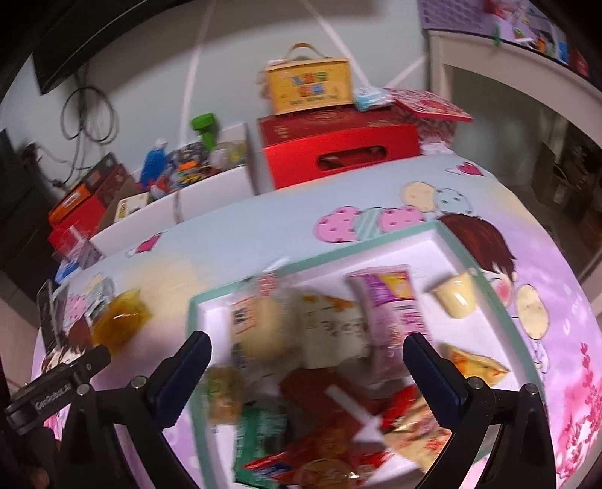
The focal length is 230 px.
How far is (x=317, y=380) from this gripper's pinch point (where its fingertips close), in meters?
0.054

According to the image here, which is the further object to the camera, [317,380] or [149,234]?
[149,234]

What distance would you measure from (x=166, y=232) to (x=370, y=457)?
415 millimetres

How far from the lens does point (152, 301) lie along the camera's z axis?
0.858ft

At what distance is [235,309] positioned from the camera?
181mm

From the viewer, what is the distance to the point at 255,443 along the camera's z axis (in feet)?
0.432

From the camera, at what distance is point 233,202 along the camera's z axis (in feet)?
1.292

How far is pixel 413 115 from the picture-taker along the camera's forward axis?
0.419 m

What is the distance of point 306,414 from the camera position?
148 millimetres

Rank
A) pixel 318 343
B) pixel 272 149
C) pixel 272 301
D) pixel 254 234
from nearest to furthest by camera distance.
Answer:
pixel 318 343 → pixel 272 301 → pixel 254 234 → pixel 272 149

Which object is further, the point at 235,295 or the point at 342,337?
the point at 235,295

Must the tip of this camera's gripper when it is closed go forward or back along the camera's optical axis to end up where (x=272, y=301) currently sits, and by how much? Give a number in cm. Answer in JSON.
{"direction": "forward", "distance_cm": 4.7}

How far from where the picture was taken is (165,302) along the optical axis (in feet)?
0.844

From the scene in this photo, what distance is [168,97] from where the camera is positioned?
42.1cm

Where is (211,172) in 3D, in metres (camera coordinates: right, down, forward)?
(-0.217, -0.218, 0.477)

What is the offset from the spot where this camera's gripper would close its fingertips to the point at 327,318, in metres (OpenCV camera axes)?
(0.016, 0.002, 0.034)

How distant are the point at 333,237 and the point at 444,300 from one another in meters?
0.146

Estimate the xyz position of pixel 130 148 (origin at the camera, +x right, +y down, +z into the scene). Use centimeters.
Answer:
(-53.0, -35.8, 48.7)

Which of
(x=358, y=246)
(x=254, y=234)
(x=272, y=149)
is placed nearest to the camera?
(x=358, y=246)

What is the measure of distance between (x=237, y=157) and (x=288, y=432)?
48.9cm

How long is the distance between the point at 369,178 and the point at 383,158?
12.7 cm

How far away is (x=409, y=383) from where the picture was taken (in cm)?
15.8

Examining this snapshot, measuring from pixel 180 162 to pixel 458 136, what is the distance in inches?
39.20

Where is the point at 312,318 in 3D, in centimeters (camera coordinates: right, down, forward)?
(0.5, 3.7, 16.0)

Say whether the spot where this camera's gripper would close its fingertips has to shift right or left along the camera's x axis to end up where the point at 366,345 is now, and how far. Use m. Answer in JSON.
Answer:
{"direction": "right", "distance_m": 0.046}

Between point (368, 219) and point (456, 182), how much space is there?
0.170 meters
